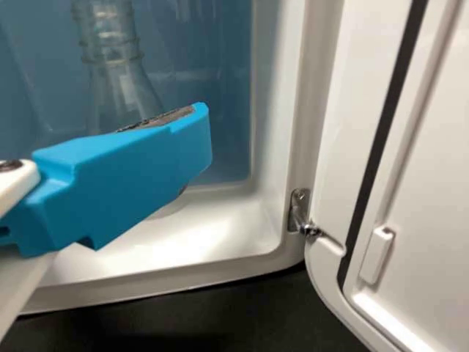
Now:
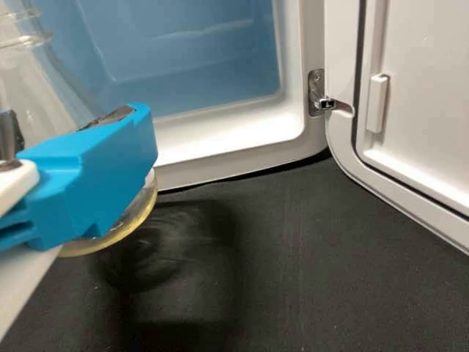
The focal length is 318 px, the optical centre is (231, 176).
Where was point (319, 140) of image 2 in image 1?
[295, 254]
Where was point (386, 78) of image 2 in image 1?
[391, 235]
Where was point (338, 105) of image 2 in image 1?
[326, 237]
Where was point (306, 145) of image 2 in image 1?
[278, 259]
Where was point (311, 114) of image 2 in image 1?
[289, 230]
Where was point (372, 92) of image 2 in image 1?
[373, 245]
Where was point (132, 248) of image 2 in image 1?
out of view
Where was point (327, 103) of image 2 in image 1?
[312, 230]
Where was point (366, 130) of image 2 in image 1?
[358, 275]
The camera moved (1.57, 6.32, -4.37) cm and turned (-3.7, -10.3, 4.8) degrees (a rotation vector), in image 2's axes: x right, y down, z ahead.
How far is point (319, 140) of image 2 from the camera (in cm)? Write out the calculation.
In image 1: (295, 254)
Lens distortion: small
Without the rotation = (295, 254) rotated by (3.7, 10.3, -4.8) degrees = (362, 228)
Shift in y = 228 − 140 = 88 px
Pixels from centre = 228 − 176 = 52 px
Depth = (focal length × move down − pixels from centre × move ahead) ÷ shift = (318 × 6.32 − 52 × (-4.37)) ÷ 88 = (2009.76 − (-227.24)) ÷ 88 = 2237 ÷ 88 = 25.4 cm
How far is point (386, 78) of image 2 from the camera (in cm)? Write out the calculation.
In image 1: (391, 235)
Lens distortion: small
Without the rotation = (391, 235) rotated by (3.7, 10.3, -4.8) degrees = (473, 202)
Shift in y = 202 − 78 = 124 px
Pixels from centre = 202 − 176 = 26 px
Depth = (focal length × move down − pixels from centre × move ahead) ÷ shift = (318 × 6.32 − 26 × (-4.37)) ÷ 124 = (2009.76 − (-113.62)) ÷ 124 = 2123.38 ÷ 124 = 17.1 cm
